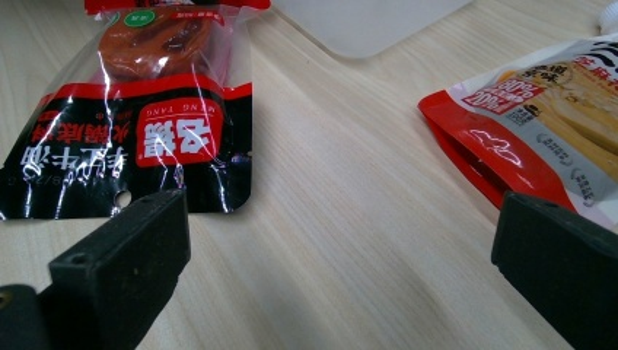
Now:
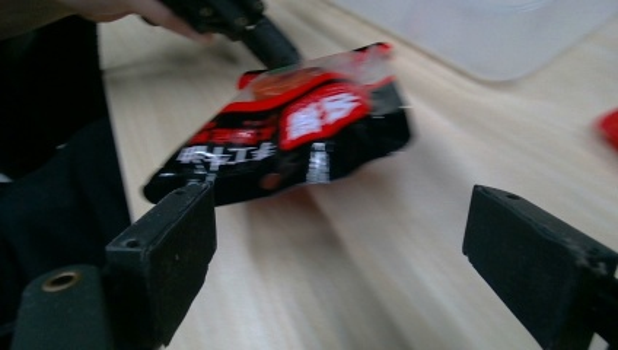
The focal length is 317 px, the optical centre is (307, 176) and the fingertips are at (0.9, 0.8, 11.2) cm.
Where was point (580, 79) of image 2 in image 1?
[416, 65]
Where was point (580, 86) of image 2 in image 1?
[415, 72]
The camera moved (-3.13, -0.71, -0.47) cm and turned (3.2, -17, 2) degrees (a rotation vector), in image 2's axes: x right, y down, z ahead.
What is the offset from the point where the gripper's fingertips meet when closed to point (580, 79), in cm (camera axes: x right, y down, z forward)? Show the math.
Same point in image 1: (416, 65)
Lens distortion: small
Without the rotation = (416, 65) rotated by (-3.2, 17, -2) degrees = (529, 62)
Parallax in x = 529 − 580 = -51 px
Pixels from centre = 529 − 307 = 222 px
Depth = (focal length × move right − pixels from centre × move ahead) / parallax = (317 × (-3.13) − 222 × (-0.47)) / (-51) = (-992.21 − (-104.34)) / (-51) = -887.87 / (-51) = 17.4 cm
Right of the camera = (x − centre x) × depth / focal length = (580 − 307) × 17.4 / 317 = 15.0 cm
Down from the camera = (y − centre y) × depth / focal length = (79 − 176) × 17.4 / 317 = -5.3 cm
From the fingertips = (right, down, depth) − fingertips = (15.0, -5.3, 17.4) − (0.9, 0.8, 11.2) = (14.1, -6.1, 6.2) cm
Between the fingers? no
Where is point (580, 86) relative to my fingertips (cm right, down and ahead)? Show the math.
Same point in image 1: (415, 72)
Lens distortion: small
Without the rotation = (415, 72) rotated by (-3.2, 17, -2) degrees = (528, 70)
Parallax in x = 528 − 580 = -52 px
Pixels from centre = 528 − 307 = 221 px
Depth = (focal length × move right − pixels from centre × move ahead) / parallax = (317 × (-3.13) − 221 × (-0.47)) / (-52) = (-992.21 − (-103.87)) / (-52) = -888.34 / (-52) = 17.1 cm
Right of the camera ≈ 14.9 cm
Down from the camera ≈ -4.9 cm
From the fingertips = (right, down, depth) − fingertips = (14.9, -4.9, 17.1) − (0.9, 0.8, 11.2) = (14.0, -5.7, 5.9) cm
Between the fingers? no
